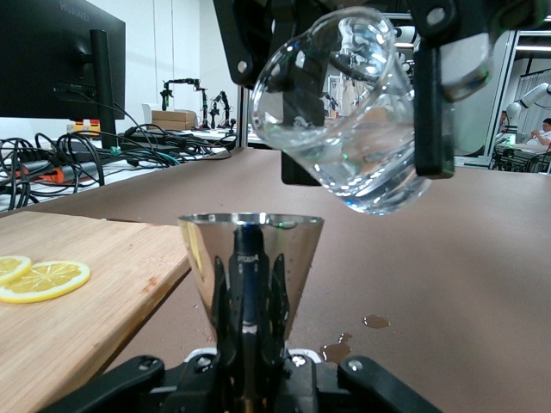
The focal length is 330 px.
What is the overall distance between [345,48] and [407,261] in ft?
0.828

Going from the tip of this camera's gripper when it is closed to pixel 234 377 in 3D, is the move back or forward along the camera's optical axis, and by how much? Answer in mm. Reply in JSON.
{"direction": "back", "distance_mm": 58}

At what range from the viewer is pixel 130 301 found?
0.233m

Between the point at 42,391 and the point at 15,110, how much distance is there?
0.789m

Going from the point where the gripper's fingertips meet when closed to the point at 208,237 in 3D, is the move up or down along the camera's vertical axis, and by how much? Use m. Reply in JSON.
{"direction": "up", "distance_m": 0.054}

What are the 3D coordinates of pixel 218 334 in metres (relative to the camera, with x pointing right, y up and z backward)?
(-0.020, -0.041, -0.109)

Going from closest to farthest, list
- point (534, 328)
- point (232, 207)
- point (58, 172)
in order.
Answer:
1. point (534, 328)
2. point (232, 207)
3. point (58, 172)

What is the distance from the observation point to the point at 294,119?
0.687ft

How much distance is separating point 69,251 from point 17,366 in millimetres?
150

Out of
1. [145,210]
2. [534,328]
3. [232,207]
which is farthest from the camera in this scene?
[232,207]

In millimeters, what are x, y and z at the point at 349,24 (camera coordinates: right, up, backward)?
(43, 111, -198)

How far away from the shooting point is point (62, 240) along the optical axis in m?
0.324

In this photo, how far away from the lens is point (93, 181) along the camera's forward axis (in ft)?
2.161

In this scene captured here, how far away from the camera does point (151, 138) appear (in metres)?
1.105

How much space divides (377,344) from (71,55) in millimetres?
994

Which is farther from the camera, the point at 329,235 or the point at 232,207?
the point at 232,207

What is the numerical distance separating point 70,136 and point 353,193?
0.681 meters

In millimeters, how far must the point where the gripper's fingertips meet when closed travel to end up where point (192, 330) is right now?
86

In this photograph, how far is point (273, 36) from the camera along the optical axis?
23.7 cm

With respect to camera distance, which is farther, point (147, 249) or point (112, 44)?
point (112, 44)

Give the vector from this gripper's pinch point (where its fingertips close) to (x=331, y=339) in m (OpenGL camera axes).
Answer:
(0.048, -0.028, -0.069)

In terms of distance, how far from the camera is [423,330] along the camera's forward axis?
9.79 inches

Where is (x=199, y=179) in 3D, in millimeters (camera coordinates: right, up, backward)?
(-172, 67, -725)

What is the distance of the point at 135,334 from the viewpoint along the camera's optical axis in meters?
0.222

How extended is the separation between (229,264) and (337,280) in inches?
9.21

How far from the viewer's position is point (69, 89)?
2.825ft
